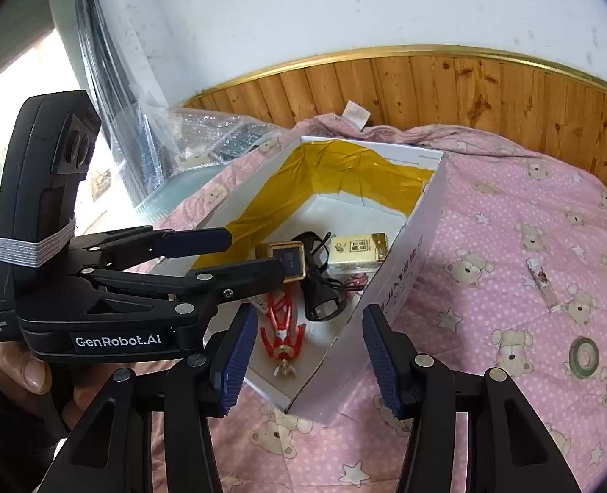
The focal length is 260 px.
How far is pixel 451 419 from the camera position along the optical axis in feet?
0.16

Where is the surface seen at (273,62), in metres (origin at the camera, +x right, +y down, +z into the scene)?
(-0.086, -0.503, 0.588)

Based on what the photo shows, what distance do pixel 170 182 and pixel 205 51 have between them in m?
0.50

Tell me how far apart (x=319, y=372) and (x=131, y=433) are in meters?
0.12

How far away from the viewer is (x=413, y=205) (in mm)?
348

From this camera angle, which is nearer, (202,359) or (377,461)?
(202,359)

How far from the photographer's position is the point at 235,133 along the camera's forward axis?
70.7 centimetres

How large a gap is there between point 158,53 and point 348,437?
118.3cm

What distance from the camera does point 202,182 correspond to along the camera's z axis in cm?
74.7

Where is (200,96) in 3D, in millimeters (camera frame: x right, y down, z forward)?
(-411, -596, 862)

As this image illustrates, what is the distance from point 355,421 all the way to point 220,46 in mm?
961

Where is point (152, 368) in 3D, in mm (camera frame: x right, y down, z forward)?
(-223, 180, 309)

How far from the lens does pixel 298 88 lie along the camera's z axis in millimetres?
606

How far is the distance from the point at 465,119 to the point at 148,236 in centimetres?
55.5

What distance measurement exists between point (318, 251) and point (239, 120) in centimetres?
61.6

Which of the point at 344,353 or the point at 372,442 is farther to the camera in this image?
the point at 372,442

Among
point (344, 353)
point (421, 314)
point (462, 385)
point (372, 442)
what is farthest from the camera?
point (421, 314)

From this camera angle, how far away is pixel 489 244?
295 mm

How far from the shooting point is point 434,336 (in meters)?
0.24

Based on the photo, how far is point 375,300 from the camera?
0.613 ft

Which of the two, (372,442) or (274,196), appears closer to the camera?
(372,442)

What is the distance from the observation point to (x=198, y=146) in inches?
31.48

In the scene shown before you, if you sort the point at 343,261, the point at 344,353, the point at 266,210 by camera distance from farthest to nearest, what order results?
the point at 266,210 > the point at 343,261 > the point at 344,353
